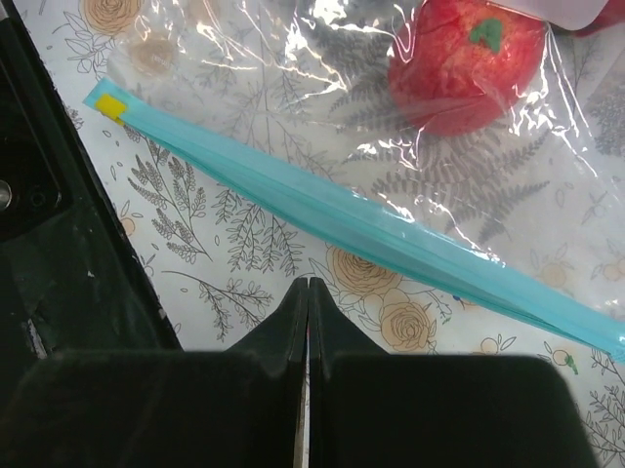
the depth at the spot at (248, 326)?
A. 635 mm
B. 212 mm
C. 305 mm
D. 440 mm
B. 212 mm

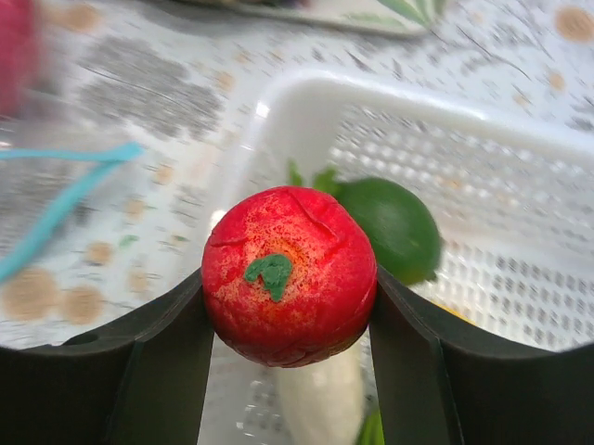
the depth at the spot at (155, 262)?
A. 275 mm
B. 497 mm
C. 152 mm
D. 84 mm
A. 275 mm

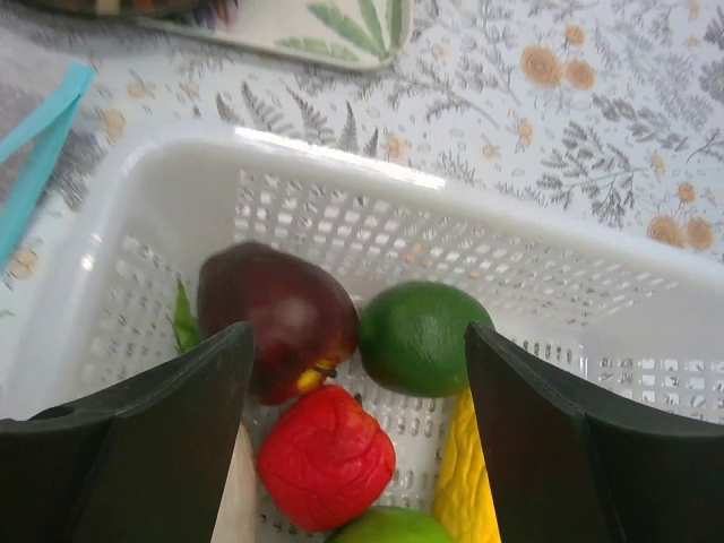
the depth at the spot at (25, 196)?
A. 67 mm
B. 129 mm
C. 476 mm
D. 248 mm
D. 248 mm

